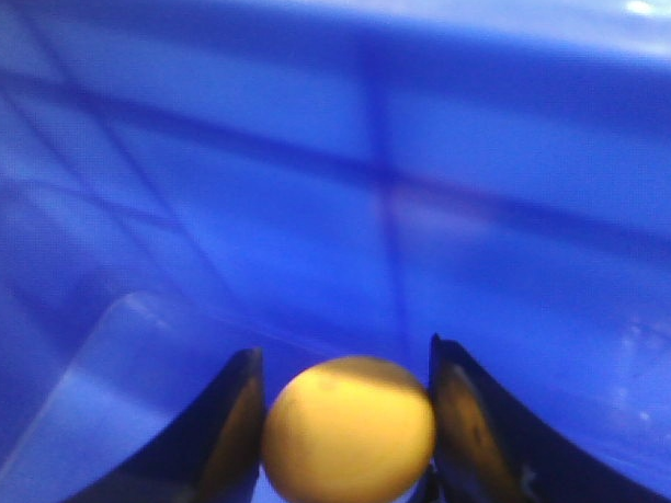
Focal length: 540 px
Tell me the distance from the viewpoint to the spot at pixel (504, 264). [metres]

Roughly 0.100 metres.

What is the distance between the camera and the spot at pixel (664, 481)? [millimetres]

Roughly 172 millimetres.

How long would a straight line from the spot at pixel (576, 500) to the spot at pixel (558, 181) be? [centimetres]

They're about 4.1 centimetres apart.

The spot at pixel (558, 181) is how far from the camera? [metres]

Depth: 0.076 metres.

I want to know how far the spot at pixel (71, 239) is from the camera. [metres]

The camera is 0.194 metres from the spot at pixel (71, 239).

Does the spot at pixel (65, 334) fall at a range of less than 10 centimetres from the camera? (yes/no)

no

